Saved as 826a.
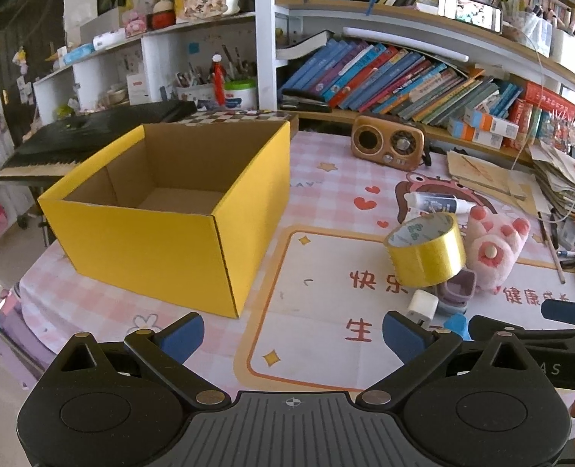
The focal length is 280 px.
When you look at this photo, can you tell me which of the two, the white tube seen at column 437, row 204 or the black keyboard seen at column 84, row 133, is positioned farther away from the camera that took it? black keyboard
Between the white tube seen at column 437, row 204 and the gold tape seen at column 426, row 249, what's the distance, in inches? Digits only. 6.5
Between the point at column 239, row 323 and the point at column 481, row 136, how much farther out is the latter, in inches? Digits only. 11.6
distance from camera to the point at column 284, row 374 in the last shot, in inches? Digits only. 8.2
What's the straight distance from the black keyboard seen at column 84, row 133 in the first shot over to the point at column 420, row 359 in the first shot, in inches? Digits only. 37.2
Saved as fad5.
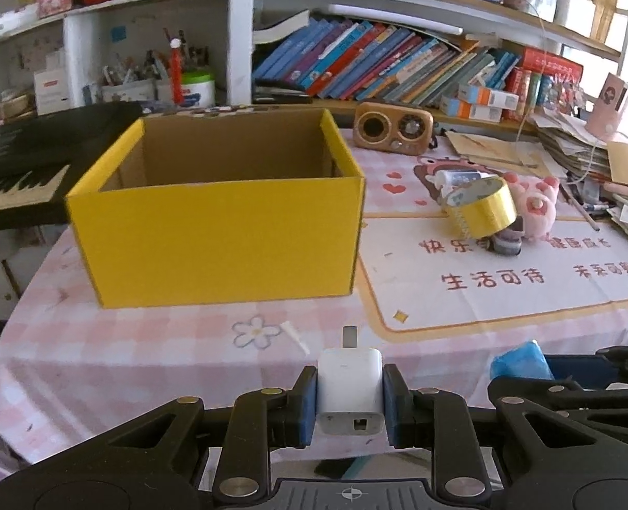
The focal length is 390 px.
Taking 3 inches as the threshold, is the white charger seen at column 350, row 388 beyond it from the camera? Yes.
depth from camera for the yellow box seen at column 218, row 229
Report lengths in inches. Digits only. 11.4
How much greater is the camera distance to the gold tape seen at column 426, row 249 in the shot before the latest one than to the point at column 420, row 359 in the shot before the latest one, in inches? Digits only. 6.1
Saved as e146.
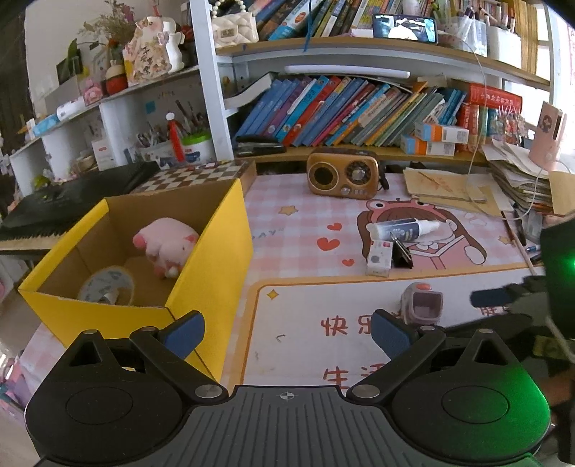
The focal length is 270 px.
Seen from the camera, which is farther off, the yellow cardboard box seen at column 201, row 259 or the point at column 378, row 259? point at column 378, row 259
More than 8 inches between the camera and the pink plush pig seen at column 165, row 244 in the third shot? Yes.
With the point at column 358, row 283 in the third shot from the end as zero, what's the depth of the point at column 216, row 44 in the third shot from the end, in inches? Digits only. 20.4
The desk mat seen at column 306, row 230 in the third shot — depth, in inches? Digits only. 16.8
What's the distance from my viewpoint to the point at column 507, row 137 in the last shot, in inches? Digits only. 19.6
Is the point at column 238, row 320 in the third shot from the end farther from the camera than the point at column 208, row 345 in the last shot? Yes.
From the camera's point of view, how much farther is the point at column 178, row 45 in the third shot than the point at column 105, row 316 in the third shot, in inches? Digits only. 12.0
